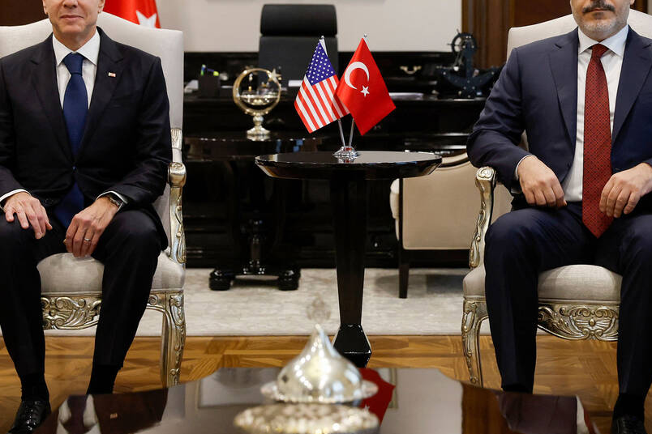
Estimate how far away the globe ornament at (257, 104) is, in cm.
438.3
